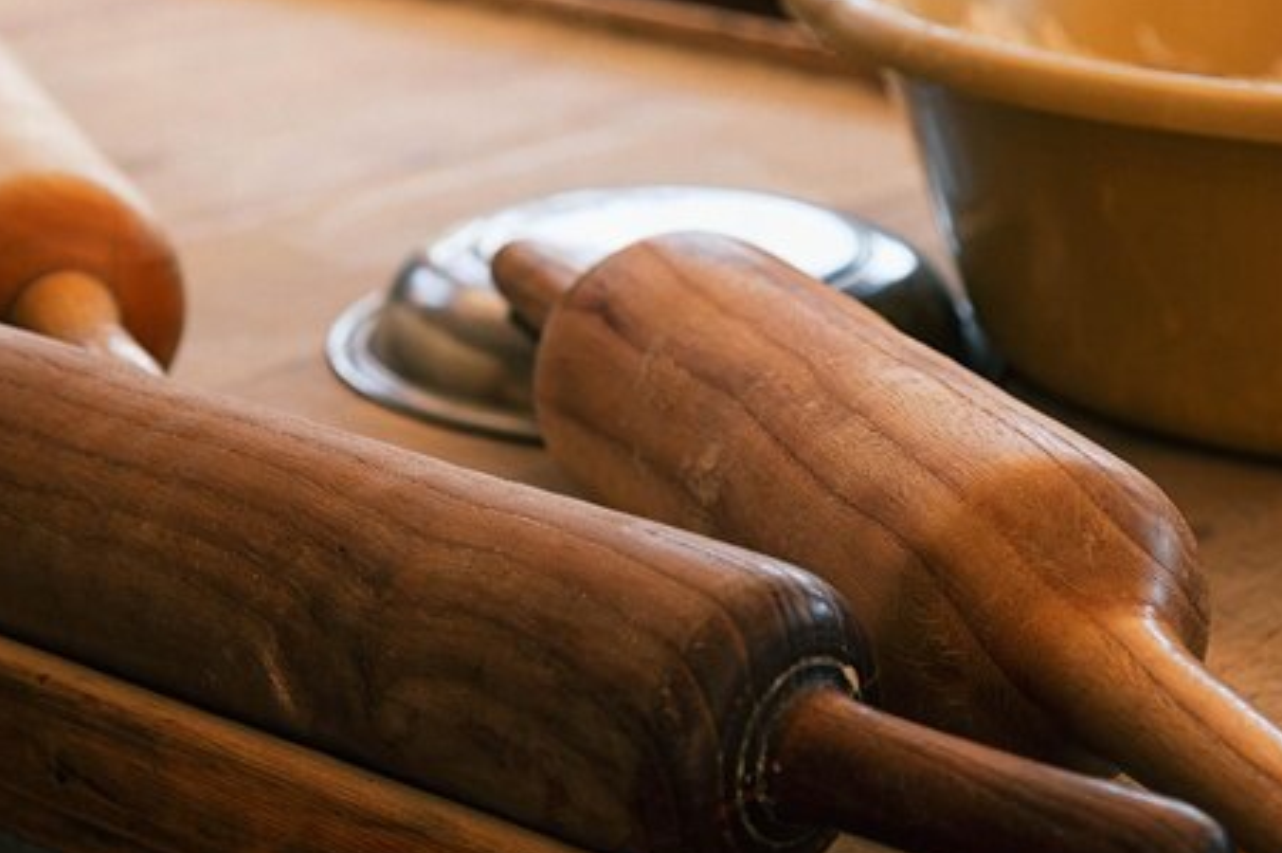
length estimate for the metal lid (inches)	8.1
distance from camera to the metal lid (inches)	55.6
